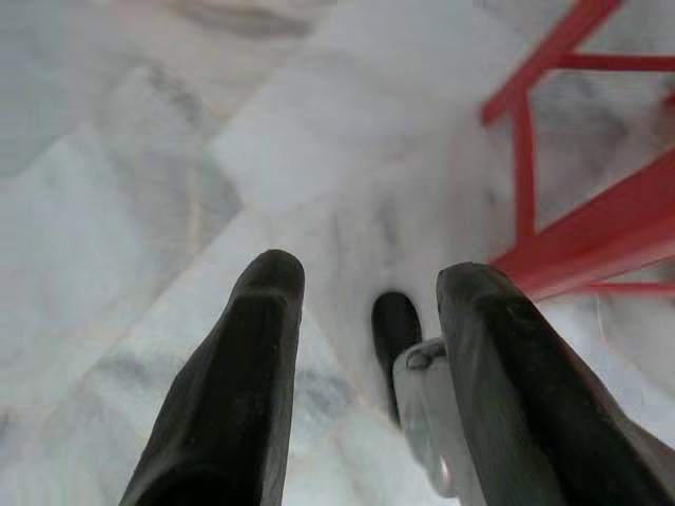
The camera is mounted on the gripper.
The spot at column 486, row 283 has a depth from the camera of 3 in.
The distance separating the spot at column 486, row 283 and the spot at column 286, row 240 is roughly 24 in.
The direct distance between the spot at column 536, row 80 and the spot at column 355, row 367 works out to 18 in.
